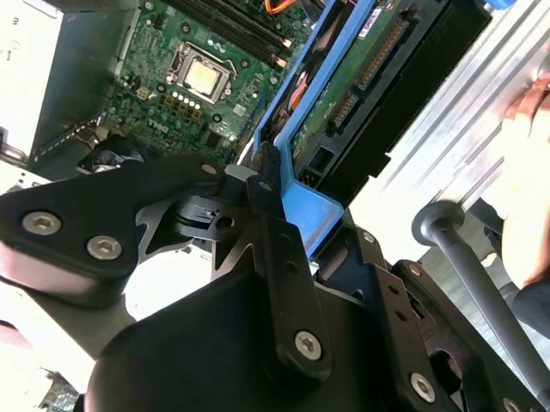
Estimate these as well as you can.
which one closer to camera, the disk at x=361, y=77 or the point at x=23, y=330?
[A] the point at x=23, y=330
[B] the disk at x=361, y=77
A
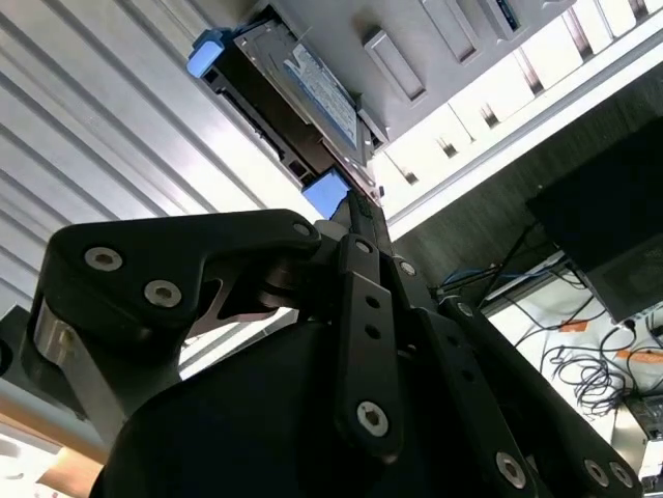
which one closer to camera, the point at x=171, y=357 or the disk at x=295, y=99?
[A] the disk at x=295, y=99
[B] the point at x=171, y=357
B
